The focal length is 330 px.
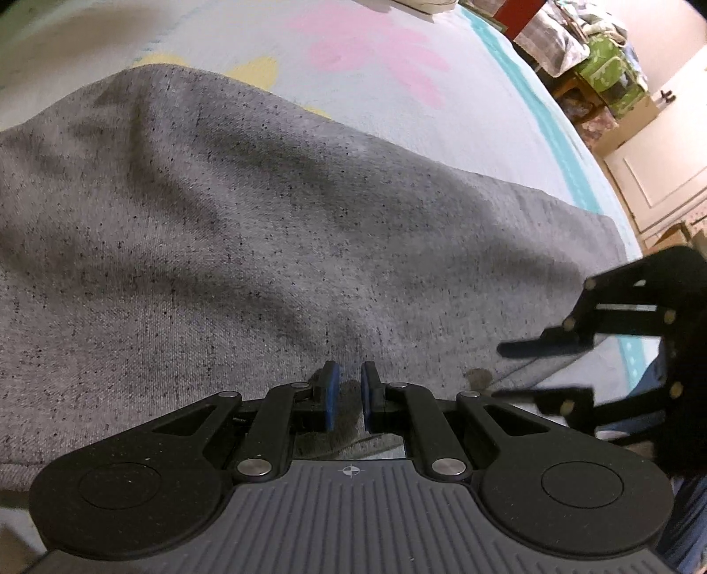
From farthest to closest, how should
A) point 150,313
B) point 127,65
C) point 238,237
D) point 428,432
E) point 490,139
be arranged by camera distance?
point 490,139, point 127,65, point 238,237, point 150,313, point 428,432

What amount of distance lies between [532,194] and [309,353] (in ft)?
0.884

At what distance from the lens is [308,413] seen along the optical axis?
92 mm

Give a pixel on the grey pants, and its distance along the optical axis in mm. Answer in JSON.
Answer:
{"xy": [230, 230], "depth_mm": 158}

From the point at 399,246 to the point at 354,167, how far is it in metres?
0.059

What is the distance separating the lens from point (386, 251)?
19.1cm

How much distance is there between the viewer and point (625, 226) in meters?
0.485

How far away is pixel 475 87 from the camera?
40.1 centimetres

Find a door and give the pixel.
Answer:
[654, 172]

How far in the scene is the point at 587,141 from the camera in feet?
5.120

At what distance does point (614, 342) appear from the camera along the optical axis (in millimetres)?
297

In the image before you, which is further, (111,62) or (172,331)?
(111,62)

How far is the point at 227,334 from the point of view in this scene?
5.72 inches

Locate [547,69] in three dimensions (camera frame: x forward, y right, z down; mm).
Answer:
(1102, 972, -1120)

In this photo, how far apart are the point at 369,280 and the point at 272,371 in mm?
72

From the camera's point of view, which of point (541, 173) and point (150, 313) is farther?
point (541, 173)

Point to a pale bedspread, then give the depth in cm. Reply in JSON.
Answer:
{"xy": [376, 58], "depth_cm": 31.7}

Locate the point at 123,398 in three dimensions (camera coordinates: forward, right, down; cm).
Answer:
(11.5, -9.7, 4.2)

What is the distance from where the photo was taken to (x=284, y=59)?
9.90 inches

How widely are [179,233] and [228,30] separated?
0.272m
